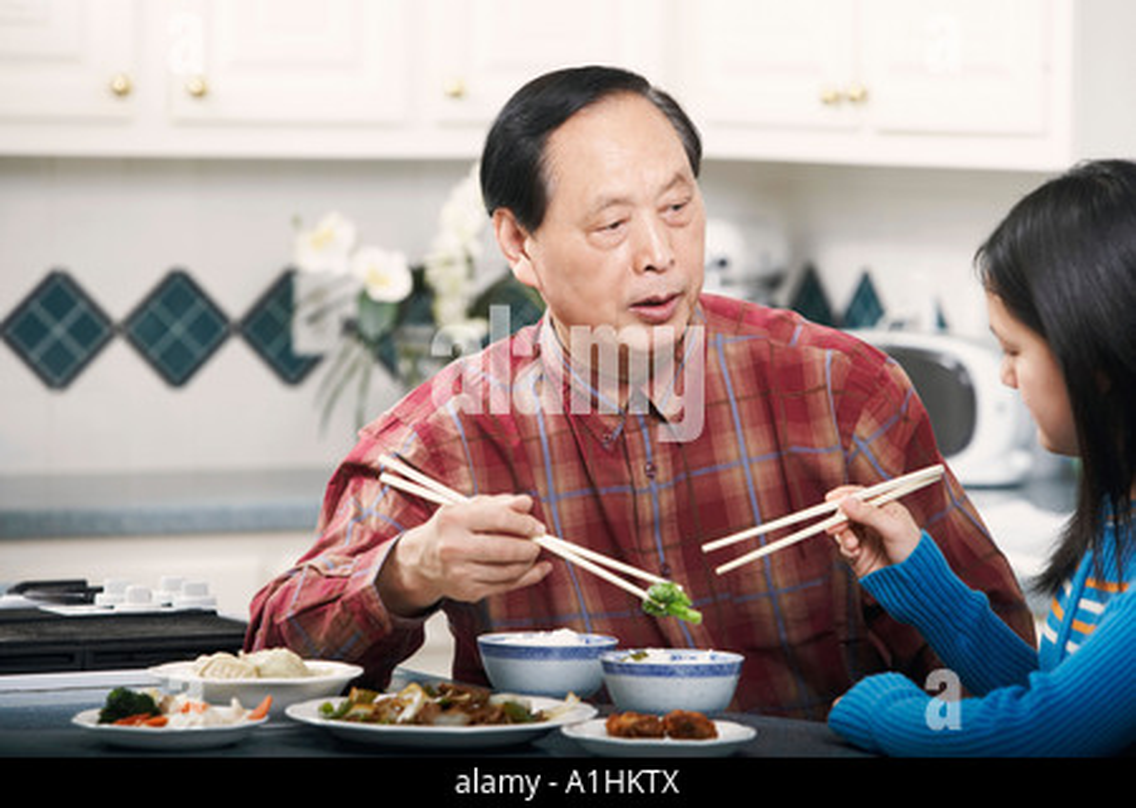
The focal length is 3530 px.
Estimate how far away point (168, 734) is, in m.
2.713
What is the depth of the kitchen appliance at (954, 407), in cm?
481.6
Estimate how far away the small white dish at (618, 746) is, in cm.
267.5
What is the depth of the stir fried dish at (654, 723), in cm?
269.9
